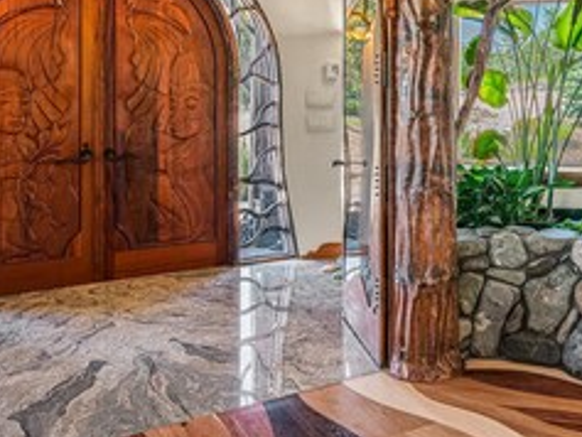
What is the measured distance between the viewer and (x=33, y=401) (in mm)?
3346

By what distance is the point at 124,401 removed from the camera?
325 centimetres

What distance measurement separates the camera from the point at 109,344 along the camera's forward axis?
3969 mm

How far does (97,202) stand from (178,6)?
1437 mm

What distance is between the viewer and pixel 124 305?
4681mm

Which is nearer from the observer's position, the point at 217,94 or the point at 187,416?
the point at 187,416

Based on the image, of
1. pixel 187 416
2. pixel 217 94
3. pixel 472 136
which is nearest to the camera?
pixel 187 416

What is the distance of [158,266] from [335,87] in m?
1.75

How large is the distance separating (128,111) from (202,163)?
2.00ft

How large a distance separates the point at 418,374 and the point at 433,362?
8cm

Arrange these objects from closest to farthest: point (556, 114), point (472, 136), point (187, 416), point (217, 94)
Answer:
point (187, 416)
point (556, 114)
point (472, 136)
point (217, 94)

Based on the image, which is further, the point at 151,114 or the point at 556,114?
the point at 151,114

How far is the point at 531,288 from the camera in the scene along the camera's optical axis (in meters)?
3.16

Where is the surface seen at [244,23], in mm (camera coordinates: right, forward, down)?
(-329, 5275, -1452)

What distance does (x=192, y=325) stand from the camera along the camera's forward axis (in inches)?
165

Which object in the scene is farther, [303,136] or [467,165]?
[303,136]

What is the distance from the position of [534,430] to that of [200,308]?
2399mm

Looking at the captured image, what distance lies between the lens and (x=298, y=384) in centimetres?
323

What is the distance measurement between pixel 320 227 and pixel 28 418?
269 centimetres

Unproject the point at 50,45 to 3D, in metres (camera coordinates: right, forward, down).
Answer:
(-1.48, 4.94, -1.15)

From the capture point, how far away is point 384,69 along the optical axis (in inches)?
119

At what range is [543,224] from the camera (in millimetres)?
3489

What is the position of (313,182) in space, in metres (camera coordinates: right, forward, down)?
(0.19, 5.43, -0.28)
